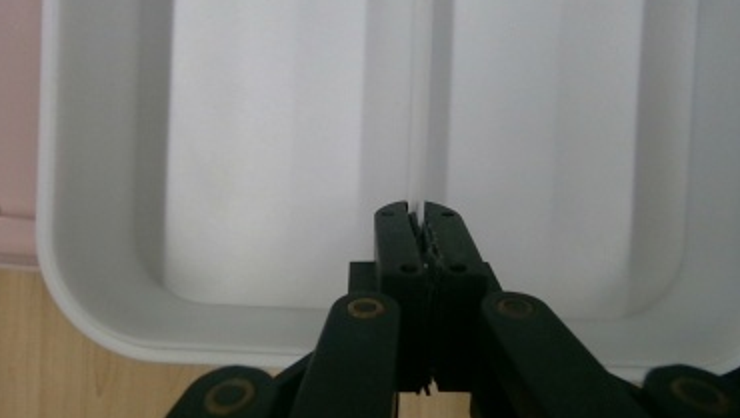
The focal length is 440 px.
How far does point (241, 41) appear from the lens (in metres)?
0.19

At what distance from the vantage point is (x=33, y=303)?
31.9cm

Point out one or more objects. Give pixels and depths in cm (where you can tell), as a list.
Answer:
- table [35, 375]: 31.9 cm
- thin central divider [421, 95]

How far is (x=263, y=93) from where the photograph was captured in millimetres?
185

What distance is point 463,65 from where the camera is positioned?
181 mm

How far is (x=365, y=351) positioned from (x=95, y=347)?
1.093ft

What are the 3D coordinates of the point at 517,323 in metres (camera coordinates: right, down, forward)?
(0.024, 0.018, 0.070)

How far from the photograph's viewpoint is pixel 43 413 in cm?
31.8

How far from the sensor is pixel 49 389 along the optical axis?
318mm

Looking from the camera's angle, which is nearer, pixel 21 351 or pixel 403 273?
pixel 403 273

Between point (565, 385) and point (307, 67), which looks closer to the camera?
point (565, 385)

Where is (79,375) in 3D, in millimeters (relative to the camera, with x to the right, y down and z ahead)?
(-215, 123, 316)

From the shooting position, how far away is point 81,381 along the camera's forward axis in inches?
12.43

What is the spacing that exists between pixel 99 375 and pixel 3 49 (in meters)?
0.22

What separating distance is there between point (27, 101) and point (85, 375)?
20.2 centimetres

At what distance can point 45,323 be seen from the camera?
12.53 inches

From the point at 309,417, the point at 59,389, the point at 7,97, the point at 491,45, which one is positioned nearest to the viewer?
the point at 309,417
